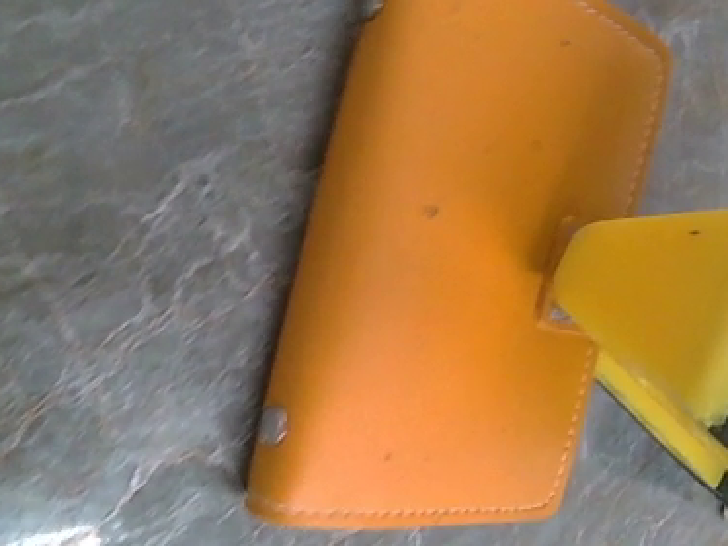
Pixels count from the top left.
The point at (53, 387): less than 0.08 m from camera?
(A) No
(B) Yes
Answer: A
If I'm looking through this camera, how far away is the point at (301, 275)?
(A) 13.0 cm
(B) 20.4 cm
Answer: A
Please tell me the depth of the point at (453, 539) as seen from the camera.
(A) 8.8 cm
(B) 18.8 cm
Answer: B
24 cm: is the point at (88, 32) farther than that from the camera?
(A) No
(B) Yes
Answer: A
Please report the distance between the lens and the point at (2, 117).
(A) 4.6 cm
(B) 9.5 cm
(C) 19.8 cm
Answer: B
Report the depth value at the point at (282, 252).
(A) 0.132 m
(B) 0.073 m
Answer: A
